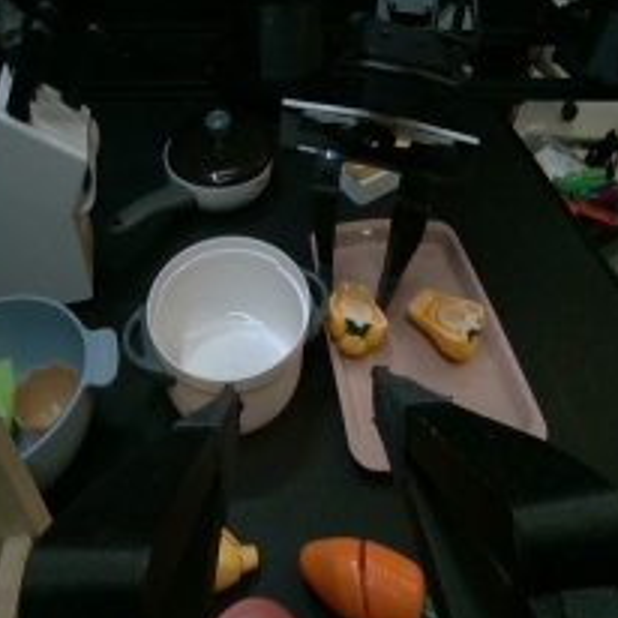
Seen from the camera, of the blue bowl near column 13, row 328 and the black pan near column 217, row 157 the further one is the black pan.
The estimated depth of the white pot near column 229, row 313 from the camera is forty centimetres.
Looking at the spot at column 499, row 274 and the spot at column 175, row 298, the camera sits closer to the spot at column 175, row 298.
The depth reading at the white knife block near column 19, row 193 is thirty-six centimetres.
